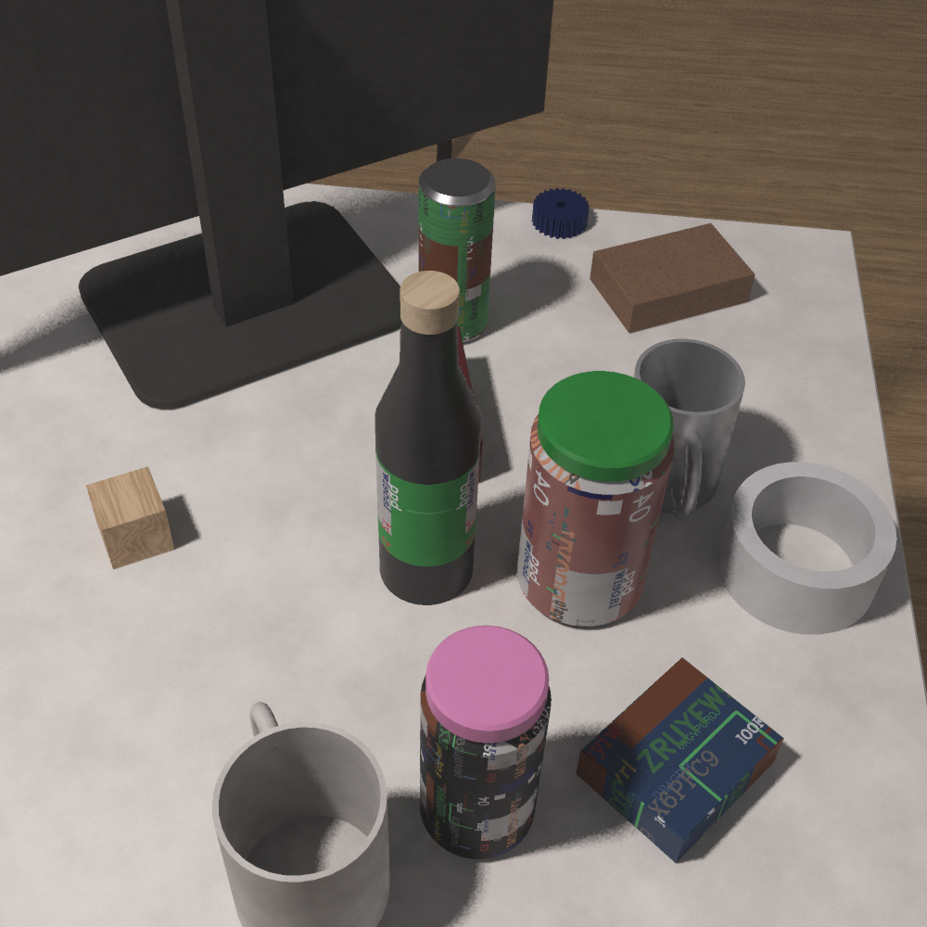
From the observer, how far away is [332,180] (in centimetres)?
236.1

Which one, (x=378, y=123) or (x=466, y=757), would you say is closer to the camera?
(x=466, y=757)

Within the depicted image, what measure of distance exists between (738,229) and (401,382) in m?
0.488

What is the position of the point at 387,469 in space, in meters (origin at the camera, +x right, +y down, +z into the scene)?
(-0.043, 0.003, 0.711)

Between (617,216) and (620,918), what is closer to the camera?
(620,918)

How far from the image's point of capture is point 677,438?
0.793m

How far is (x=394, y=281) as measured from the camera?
983mm

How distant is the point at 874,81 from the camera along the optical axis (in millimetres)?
2650

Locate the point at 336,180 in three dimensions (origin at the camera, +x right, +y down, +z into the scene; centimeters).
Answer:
(-23.9, -53.0, 236.2)

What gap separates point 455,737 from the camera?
592 mm

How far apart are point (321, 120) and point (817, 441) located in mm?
418

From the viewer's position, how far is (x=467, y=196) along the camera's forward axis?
0.853 metres

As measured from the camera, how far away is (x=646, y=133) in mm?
2497

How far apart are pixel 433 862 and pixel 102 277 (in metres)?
0.535

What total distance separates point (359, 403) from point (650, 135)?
5.748 feet

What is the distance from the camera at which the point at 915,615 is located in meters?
1.732

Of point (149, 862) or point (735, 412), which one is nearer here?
point (149, 862)
